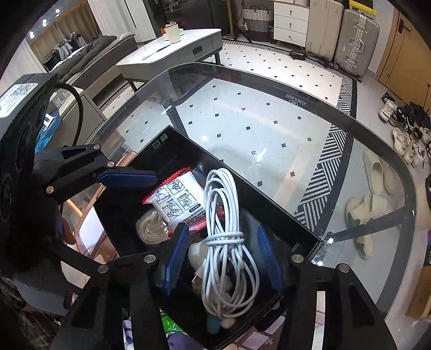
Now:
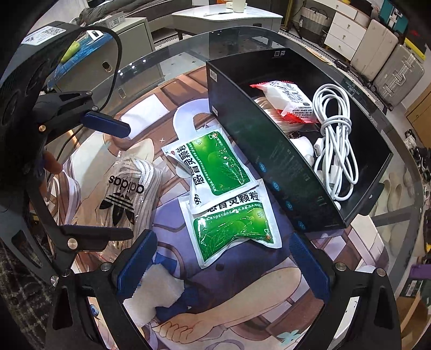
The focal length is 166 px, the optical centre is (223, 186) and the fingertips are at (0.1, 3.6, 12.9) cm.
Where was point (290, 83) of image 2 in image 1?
[183, 174]
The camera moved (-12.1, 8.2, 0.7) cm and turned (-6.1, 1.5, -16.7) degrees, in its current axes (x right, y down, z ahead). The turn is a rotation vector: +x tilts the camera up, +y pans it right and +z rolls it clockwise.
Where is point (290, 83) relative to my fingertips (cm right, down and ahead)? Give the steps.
Match in image 1: (183, 174)
Lens distortion: too large to triangulate
Depth ~ 15.6 cm
Right of the camera ~ 8.0 cm
Down from the camera ~ -12.2 cm
Offset = (right, down, depth) - fingertips = (8.0, -12.2, 15.6) - (0.1, 3.6, 12.9) = (7.9, -15.8, 2.7) cm
If I closed now, would that point be between the fingertips? no
